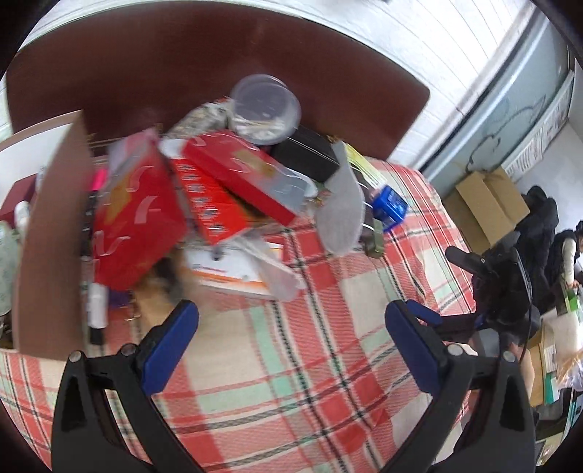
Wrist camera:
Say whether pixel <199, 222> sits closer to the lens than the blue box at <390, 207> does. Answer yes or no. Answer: Yes.
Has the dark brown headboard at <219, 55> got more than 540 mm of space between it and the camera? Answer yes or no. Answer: No.
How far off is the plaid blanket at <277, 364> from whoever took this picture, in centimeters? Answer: ~20.6 cm.
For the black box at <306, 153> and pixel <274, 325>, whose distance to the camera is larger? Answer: The black box at <306, 153>.
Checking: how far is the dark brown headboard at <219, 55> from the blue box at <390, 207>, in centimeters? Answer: ~34.3 cm.
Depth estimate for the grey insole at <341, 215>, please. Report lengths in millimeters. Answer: ~301 mm.
